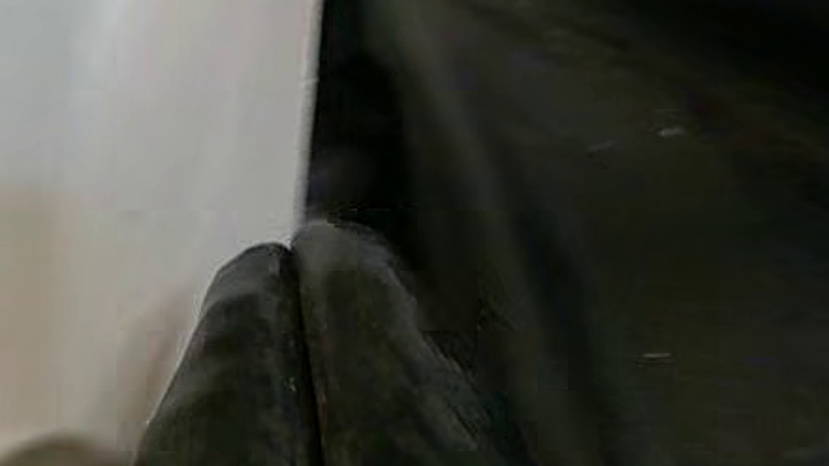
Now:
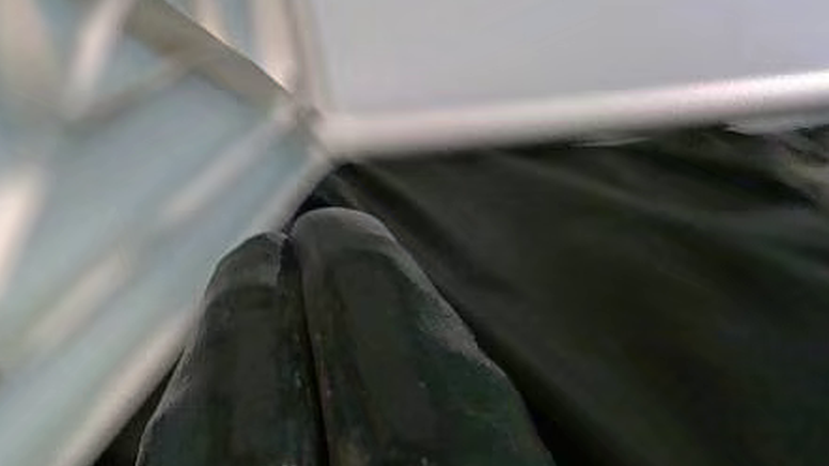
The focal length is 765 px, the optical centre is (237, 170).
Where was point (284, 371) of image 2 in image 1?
on the gripper
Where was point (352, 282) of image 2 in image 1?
on the gripper
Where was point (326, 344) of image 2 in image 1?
on the gripper
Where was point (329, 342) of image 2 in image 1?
on the gripper
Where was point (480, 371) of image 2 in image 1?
on the gripper
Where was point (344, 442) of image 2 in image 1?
on the gripper
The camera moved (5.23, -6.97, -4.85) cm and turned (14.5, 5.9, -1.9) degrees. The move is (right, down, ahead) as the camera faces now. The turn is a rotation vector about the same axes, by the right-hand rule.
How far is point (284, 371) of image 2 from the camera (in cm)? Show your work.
In image 1: it moves with the camera, so can't triangulate
Depth by eye ≈ 6.6 cm
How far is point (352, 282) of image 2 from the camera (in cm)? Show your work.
In image 1: it moves with the camera, so can't triangulate
Depth by eye ≈ 7.2 cm
